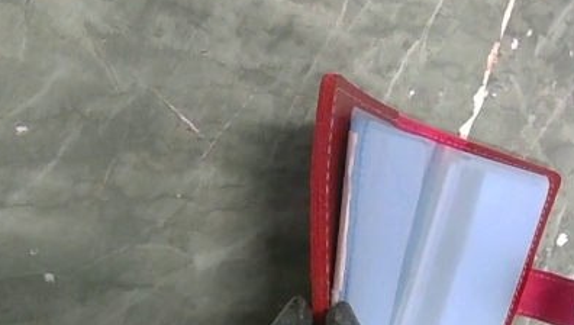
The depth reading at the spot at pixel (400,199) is 0.167 meters.
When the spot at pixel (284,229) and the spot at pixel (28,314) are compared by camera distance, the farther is the spot at pixel (284,229).
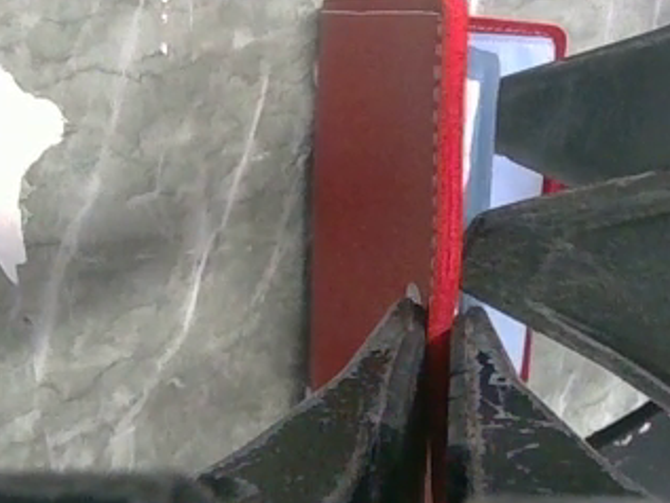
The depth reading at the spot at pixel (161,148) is 0.188 meters.
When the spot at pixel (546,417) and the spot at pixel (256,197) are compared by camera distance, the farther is the spot at pixel (256,197).
